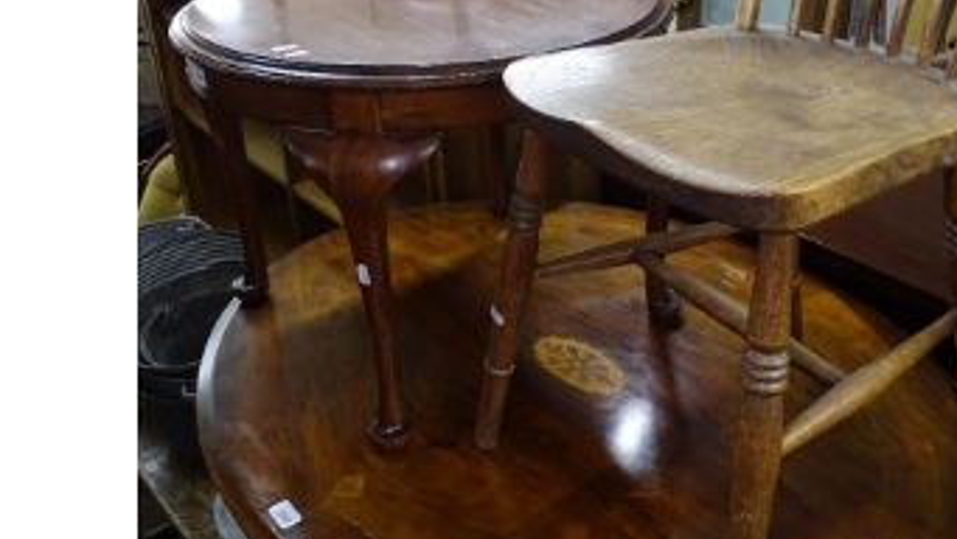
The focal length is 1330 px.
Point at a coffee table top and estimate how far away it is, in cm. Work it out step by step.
Location: (411, 18)
Edges: (169, 35), (669, 1)
Size in the image = √((669 - 169)² + (35 - 1)²) = 501 px
True size ≈ 59.0 cm
Distance = focal length × true size / size in the image = 1330 × 59.0 / 501 = 156.6 cm
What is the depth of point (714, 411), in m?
1.591
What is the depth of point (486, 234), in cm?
196.3
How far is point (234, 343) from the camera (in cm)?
170.7
